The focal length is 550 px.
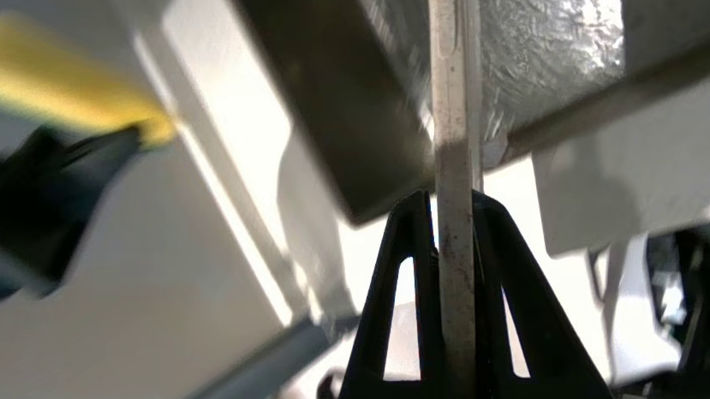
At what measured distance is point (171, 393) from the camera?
73.6 cm

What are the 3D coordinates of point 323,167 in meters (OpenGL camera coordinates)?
(-0.041, 0.041, -0.725)

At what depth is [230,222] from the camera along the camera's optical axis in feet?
2.808

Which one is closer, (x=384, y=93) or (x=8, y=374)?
(x=8, y=374)

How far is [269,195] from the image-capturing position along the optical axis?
803mm

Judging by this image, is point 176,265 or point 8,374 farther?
point 176,265

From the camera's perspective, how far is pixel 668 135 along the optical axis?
0.421m

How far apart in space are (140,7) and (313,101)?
1.116 feet

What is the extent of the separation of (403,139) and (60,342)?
1.731ft

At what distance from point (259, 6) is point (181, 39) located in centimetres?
16.5

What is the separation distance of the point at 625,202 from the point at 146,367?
61.1 centimetres

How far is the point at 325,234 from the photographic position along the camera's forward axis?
2.412 feet

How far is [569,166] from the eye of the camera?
0.485 m

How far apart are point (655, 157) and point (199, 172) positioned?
2.111 ft

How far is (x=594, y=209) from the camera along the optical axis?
0.470 metres

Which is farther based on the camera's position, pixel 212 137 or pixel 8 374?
pixel 212 137

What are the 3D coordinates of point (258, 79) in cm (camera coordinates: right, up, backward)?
(-12.7, 15.9, -75.0)

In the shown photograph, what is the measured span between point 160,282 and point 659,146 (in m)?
0.635

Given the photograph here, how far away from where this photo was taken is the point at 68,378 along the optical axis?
675 millimetres

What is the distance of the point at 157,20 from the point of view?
2.923 feet

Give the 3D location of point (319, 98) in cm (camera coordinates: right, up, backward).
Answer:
(-4.8, 13.9, -77.8)
